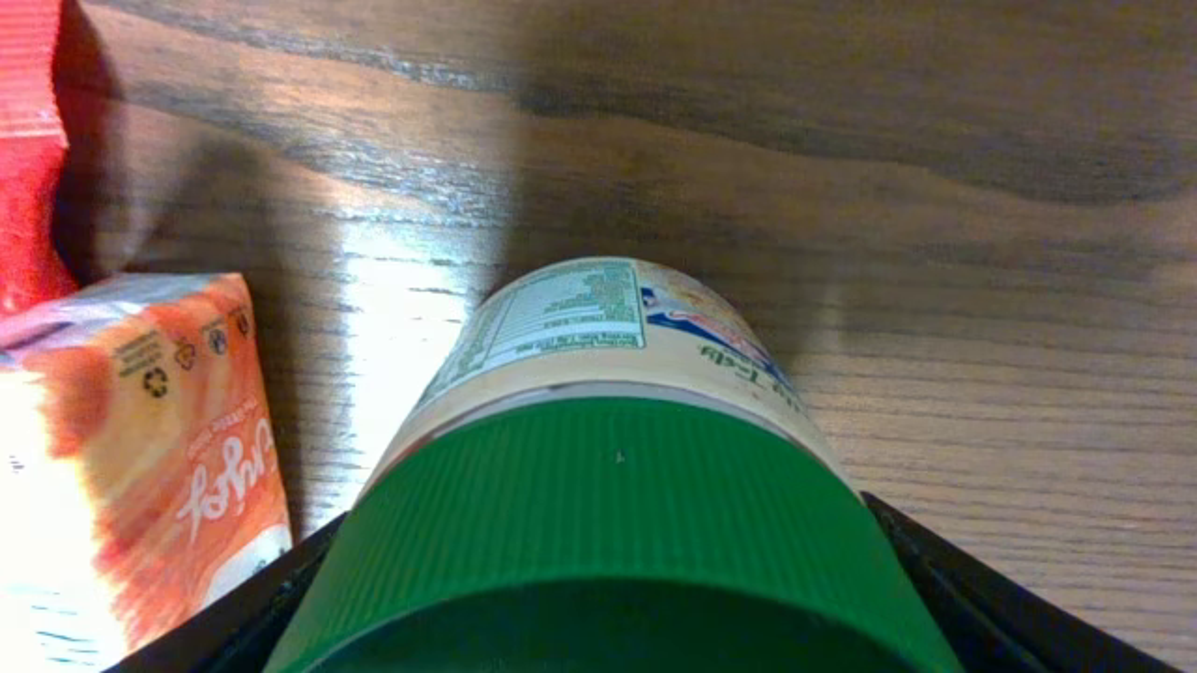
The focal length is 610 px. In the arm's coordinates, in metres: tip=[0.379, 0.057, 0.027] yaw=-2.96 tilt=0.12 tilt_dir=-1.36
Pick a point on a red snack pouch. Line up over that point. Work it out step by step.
Red snack pouch: at (34, 279)
Going straight down, the gripper lands at: (594, 440)
Error right in the picture ≈ -0.096 m
Error up in the picture ≈ 0.039 m
Picture right, in the arm's axes = (cos(yaw), sin(yaw)) = (cos(-2.96), sin(-2.96)) = (-0.984, -0.181)
Picture up, in the arm's axes = (-sin(yaw), cos(yaw)) = (0.181, -0.984)
Move = error right * picture right + error up * picture up = -0.096 * (-0.984, -0.181) + 0.039 * (0.181, -0.984) = (0.102, -0.021) m
New position = tip + move = (0.379, 0.057) + (0.102, -0.021) = (0.481, 0.036) m
Length of the move = sqrt(0.102^2 + (-0.021)^2) = 0.104 m
Lined up already (within 0.02 m)? 0.104 >= 0.02, so no
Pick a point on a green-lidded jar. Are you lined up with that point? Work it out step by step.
Green-lidded jar: at (608, 522)
Going straight down, the gripper lands at: (594, 440)
Error right in the picture ≈ 0.002 m
Error up in the picture ≈ 0.029 m (as if seen from straight overhead; perspective puts the point's pixel below the landing spot)
Picture right, in the arm's axes = (cos(yaw), sin(yaw)) = (cos(-2.96), sin(-2.96)) = (-0.984, -0.181)
Picture up, in the arm's axes = (-sin(yaw), cos(yaw)) = (0.181, -0.984)
Move = error right * picture right + error up * picture up = 0.002 * (-0.984, -0.181) + 0.029 * (0.181, -0.984) = (0.003, -0.029) m
New position = tip + move = (0.379, 0.057) + (0.003, -0.029) = (0.382, 0.028) m
Length of the move = sqrt(0.003^2 + (-0.029)^2) = 0.029 m
Lined up (within 0.02 m)? 0.029 >= 0.02, so no
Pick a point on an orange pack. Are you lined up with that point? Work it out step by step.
Orange pack: at (143, 505)
Going straight down, the gripper lands at: (594, 440)
Error right in the picture ≈ -0.066 m
Error up in the picture ≈ 0.011 m (as if seen from straight overhead; perspective puts the point's pixel below the landing spot)
Picture right, in the arm's axes = (cos(yaw), sin(yaw)) = (cos(-2.96), sin(-2.96)) = (-0.984, -0.181)
Picture up, in the arm's axes = (-sin(yaw), cos(yaw)) = (0.181, -0.984)
Move = error right * picture right + error up * picture up = -0.066 * (-0.984, -0.181) + 0.011 * (0.181, -0.984) = (0.067, 0.001) m
New position = tip + move = (0.379, 0.057) + (0.067, 0.001) = (0.446, 0.058) m
Length of the move = sqrt(0.067^2 + 0.001^2) = 0.067 m
Lined up (within 0.02 m)? 0.067 >= 0.02, so no
